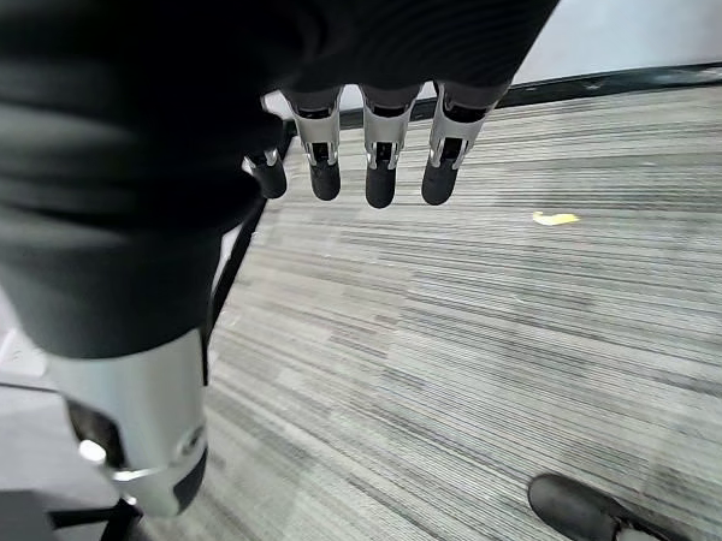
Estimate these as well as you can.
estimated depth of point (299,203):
40.9 inches
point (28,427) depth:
28.5 inches
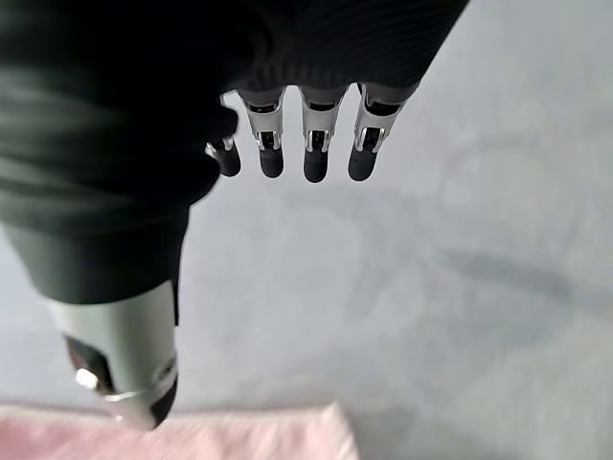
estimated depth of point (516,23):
10.6 inches
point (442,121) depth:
10.3 inches
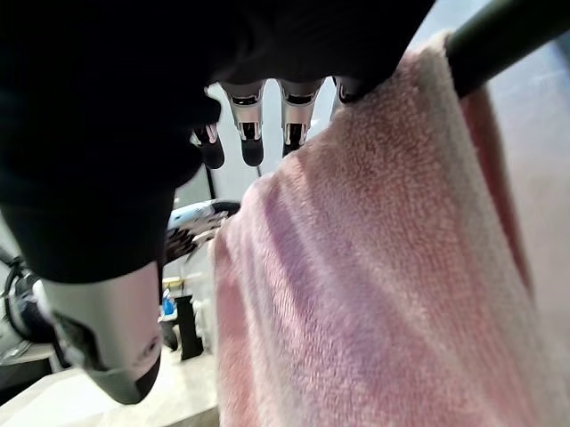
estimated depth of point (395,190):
3.4 inches
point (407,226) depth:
3.4 inches
